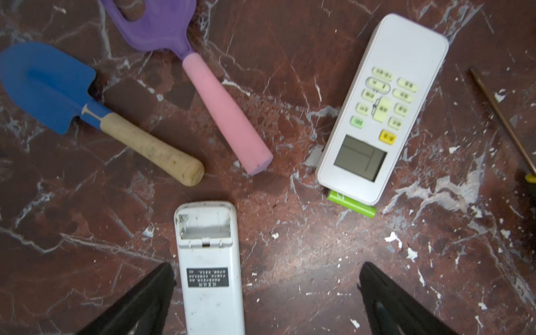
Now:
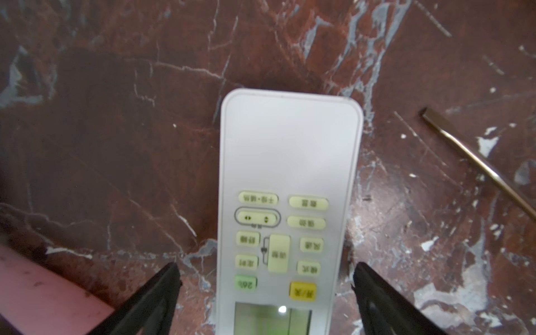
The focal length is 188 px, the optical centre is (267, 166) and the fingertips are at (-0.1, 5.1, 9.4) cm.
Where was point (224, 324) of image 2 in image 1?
[333, 150]
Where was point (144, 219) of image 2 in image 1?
[294, 80]
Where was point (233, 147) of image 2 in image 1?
[380, 42]
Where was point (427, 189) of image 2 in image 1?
[461, 114]
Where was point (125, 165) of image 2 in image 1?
[297, 44]
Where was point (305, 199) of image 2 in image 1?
[407, 81]
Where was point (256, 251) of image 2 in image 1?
[371, 104]
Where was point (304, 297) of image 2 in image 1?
[388, 140]
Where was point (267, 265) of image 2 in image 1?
[373, 115]
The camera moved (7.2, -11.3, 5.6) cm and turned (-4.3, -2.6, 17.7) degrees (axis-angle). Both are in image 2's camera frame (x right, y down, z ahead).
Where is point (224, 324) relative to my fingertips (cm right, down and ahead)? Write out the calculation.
Match in image 1: (333, 150)
Lens distortion: small
Corrected for the turn = (333, 150) rotated by (4.3, 2.6, -17.7) degrees = (333, 114)
Disparity in y = 114 - 324 = -210 px
Pixels from centre = 114 - 166 = -52 px
Depth = (focal length · move down - pixels from centre · move ahead) / disparity = (188 · (-11.3) - (-52) · 5.6) / (-210) = (-2124.4 - (-291.2)) / (-210) = -1833.2 / (-210) = 8.7 cm
Right of the camera ≈ -2.0 cm
Down from the camera ≈ 6.8 cm
From the fingertips = (right, down, depth) - fingertips = (-2.0, 6.8, 8.7) - (-0.1, 5.1, 9.4) = (-1.9, 1.7, -0.7) cm
Between the fingers? maybe
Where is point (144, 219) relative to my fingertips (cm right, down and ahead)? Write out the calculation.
Match in image 1: (294, 80)
Lens distortion: small, but non-square pixels can throw off triangulation
Depth ≈ 10.1 cm
Right of the camera ≈ -6.6 cm
Down from the camera ≈ 2.6 cm
From the fingertips = (right, down, depth) - fingertips = (-6.6, 2.6, 10.1) - (-0.1, 5.1, 9.4) = (-6.5, -2.5, 0.7) cm
Between the fingers? no
